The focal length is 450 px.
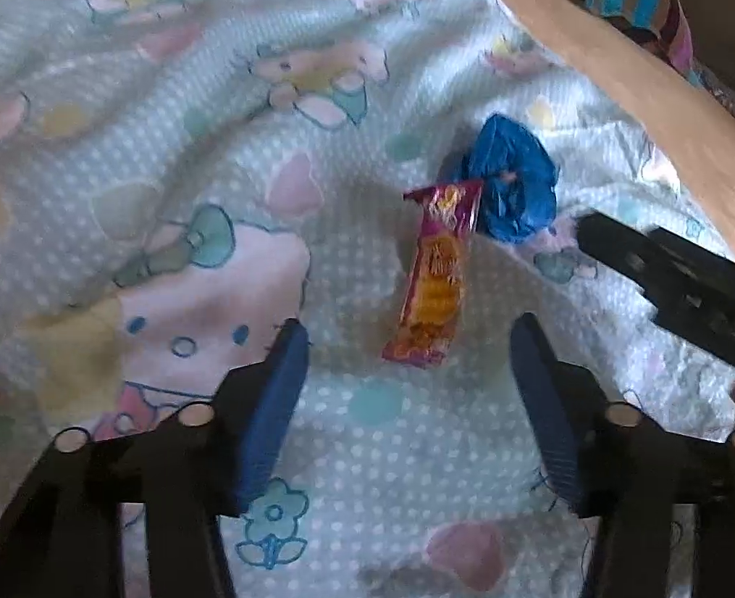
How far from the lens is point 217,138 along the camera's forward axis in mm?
167

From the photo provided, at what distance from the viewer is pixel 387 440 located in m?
0.14

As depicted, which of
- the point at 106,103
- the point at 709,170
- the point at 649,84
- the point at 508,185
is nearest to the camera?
the point at 106,103

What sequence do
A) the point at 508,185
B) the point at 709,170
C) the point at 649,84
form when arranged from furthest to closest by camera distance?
the point at 649,84
the point at 709,170
the point at 508,185

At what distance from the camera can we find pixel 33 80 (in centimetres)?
14.5

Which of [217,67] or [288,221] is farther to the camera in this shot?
[217,67]

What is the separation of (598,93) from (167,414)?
448mm

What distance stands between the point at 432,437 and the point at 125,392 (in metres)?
0.10

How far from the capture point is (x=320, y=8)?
0.28m

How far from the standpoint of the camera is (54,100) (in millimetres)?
141

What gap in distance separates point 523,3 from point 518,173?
0.60m

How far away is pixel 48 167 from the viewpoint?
0.13 m

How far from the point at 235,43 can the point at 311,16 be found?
0.09 meters

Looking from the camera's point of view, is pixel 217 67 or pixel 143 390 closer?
pixel 143 390

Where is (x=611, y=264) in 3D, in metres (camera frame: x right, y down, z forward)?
(0.097, -0.011, 0.159)

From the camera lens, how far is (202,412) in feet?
0.27

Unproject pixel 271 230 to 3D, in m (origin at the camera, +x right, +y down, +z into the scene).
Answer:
(-0.034, -0.023, 0.153)

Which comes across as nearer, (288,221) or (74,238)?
(74,238)

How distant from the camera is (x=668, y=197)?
314 mm

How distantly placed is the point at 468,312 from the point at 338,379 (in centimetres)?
6.0

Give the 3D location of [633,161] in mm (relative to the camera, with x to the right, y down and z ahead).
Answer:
(226, -110, 317)

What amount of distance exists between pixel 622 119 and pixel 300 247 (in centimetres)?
34.7

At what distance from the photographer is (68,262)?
124mm
